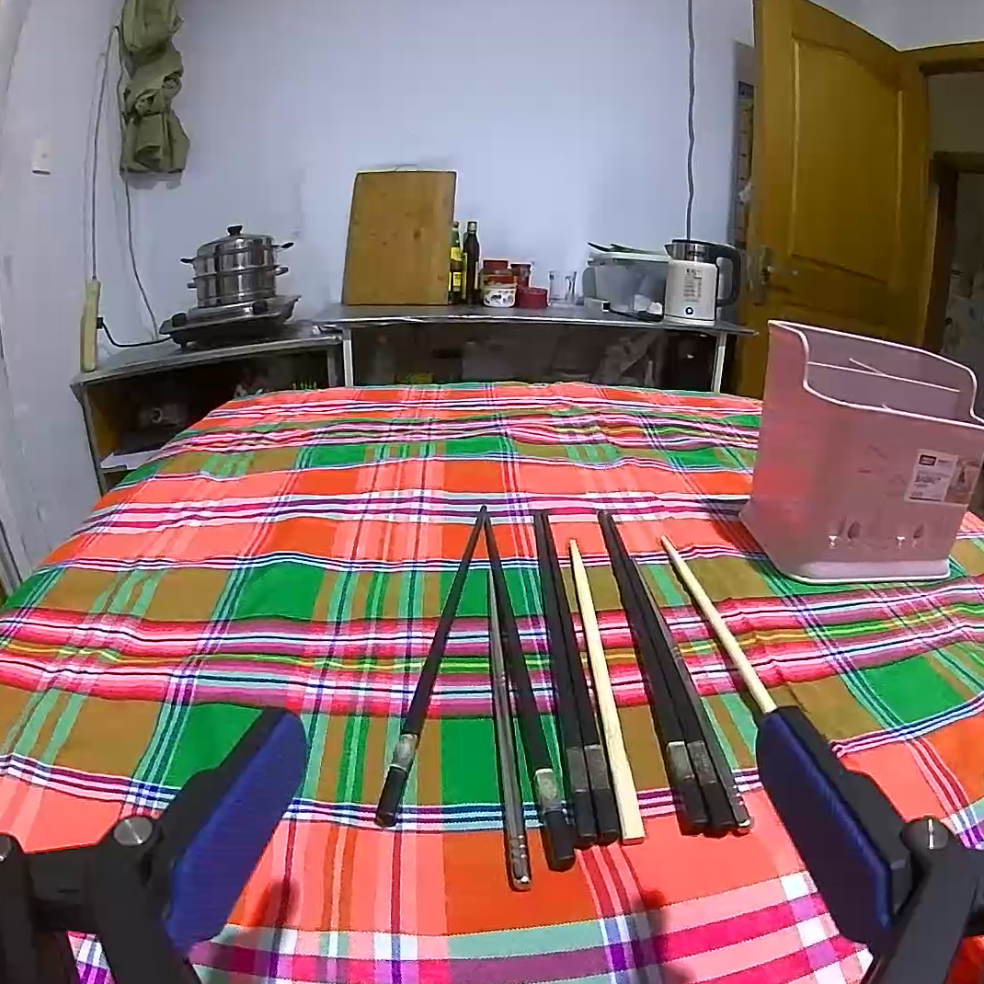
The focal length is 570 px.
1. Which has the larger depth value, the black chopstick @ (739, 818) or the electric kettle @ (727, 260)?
the electric kettle
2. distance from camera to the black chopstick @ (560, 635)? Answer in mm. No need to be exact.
256mm
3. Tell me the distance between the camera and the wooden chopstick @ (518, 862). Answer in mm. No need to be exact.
153mm
